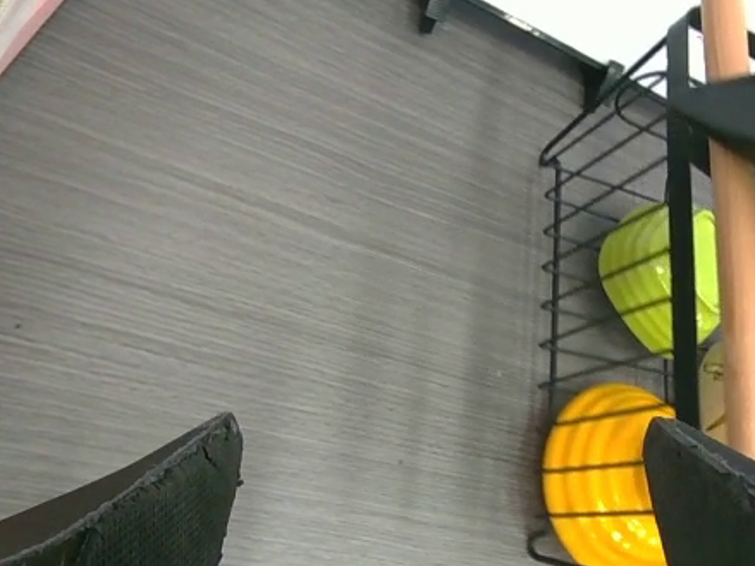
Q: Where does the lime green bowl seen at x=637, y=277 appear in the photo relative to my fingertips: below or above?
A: Above
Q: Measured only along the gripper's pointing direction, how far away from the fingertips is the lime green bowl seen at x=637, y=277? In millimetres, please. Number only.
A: 225
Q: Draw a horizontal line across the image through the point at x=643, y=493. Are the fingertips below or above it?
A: Above
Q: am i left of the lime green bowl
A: Yes
